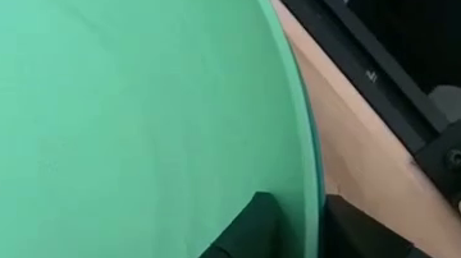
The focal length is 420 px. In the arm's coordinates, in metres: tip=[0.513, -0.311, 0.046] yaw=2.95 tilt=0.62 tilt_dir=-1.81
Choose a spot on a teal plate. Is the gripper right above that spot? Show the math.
Teal plate: pixel (81, 119)
Where the gripper would land: (304, 216)
Error right in the image ≈ -0.073 m
Error up in the image ≈ 0.037 m
Image right, in the arm's axes = (cos(yaw), sin(yaw)) = (cos(2.95), sin(2.95)) = (-0.982, 0.190)
Image up, in the arm's axes = (-sin(yaw), cos(yaw)) = (-0.190, -0.982)
Move = error right * image right + error up * image up = -0.073 * (-0.982, 0.190) + 0.037 * (-0.190, -0.982) = (0.065, -0.050) m
New position = tip + move = (0.513, -0.311) + (0.065, -0.050) = (0.578, -0.361) m
Length of the move = sqrt(0.065^2 + (-0.050)^2) = 0.082 m
Lined up (within 0.02 m)? 0.082 >= 0.02, so no
